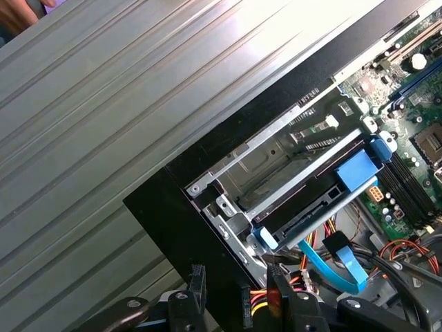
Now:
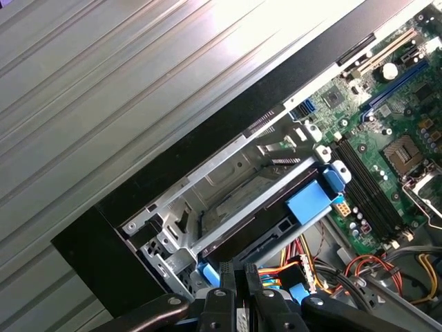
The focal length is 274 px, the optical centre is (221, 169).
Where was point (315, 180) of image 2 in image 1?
[362, 150]
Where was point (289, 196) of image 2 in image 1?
[337, 165]
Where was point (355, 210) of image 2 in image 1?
[388, 195]
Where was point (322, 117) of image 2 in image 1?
hidden
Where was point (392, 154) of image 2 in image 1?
[423, 141]
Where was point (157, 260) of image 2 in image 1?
[219, 221]
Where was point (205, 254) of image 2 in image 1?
[259, 220]
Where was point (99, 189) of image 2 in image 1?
[139, 176]
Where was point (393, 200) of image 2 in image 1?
[425, 187]
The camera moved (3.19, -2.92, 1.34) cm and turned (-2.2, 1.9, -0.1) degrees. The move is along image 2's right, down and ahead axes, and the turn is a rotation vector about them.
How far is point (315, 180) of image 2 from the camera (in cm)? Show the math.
In image 1: (362, 150)
Lens distortion: small
Corrected for the turn = (362, 150) rotated by (2.2, -1.9, 0.1) degrees = (351, 140)
Shift in y = 140 - 180 = -40 px
Pixels from centre = 140 - 169 = -29 px
Depth = (focal length * move down - pixels from centre * move ahead) / shift = (274 * (-2.92) - (-29) * 1.34) / (-40) = (-800.08 - (-38.86)) / (-40) = -761.22 / (-40) = 19.0 cm
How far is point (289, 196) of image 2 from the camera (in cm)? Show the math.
In image 1: (337, 165)
Lens distortion: small
Corrected for the turn = (337, 165) rotated by (2.2, -1.9, 0.1) degrees = (327, 155)
Shift in y = 155 - 196 = -41 px
Pixels from centre = 155 - 169 = -14 px
Depth = (focal length * move down - pixels from centre * move ahead) / shift = (274 * (-2.92) - (-14) * 1.34) / (-41) = (-800.08 - (-18.76)) / (-41) = -781.32 / (-41) = 19.1 cm
